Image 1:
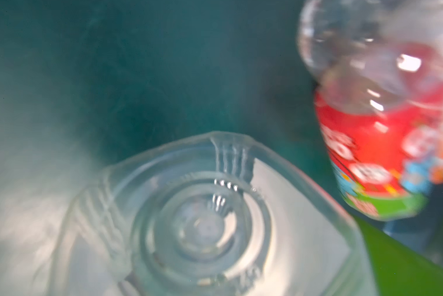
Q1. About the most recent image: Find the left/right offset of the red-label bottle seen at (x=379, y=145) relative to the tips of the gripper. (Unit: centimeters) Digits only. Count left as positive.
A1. -9.2

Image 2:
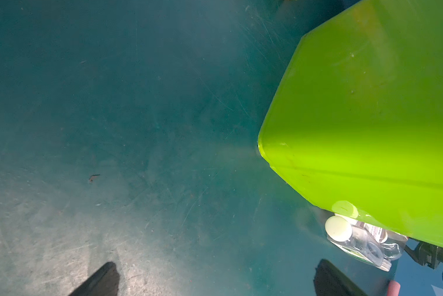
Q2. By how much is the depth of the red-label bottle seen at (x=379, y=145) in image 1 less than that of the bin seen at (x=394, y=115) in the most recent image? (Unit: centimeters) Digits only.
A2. 5.1

